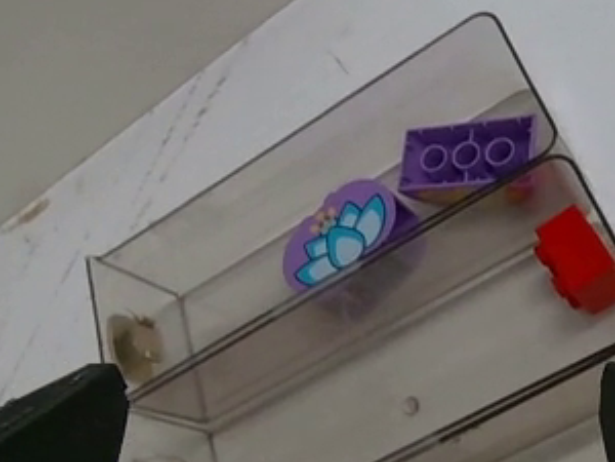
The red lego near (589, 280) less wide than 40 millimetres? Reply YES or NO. YES
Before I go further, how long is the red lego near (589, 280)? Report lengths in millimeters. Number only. 42
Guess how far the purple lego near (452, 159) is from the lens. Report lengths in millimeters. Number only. 359
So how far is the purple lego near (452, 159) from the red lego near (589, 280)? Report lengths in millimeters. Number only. 92
